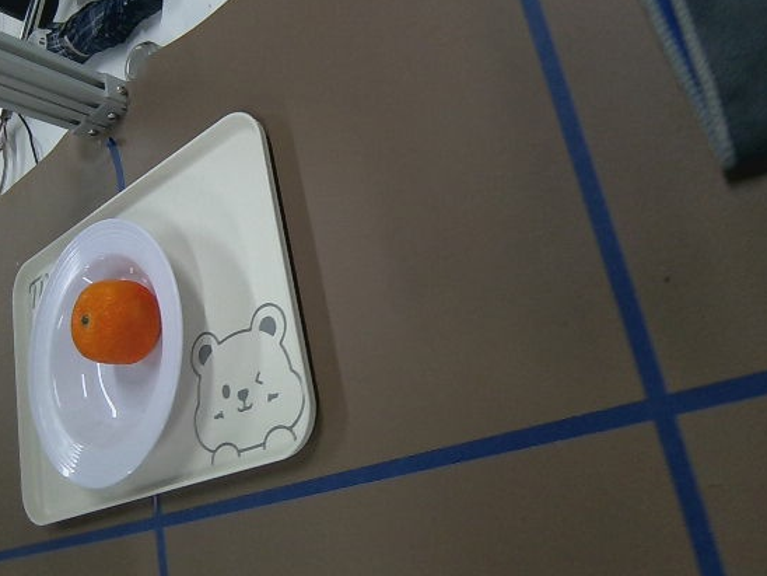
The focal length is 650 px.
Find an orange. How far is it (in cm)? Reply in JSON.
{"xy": [115, 324], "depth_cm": 50.6}
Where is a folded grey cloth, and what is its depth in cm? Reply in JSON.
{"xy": [743, 46], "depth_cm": 29.3}
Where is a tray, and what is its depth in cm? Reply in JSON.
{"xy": [251, 230], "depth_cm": 49.4}
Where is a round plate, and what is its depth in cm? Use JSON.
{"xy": [83, 433], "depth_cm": 59.6}
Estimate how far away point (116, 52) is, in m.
0.84
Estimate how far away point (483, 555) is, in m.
0.35
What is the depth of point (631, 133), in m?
0.33
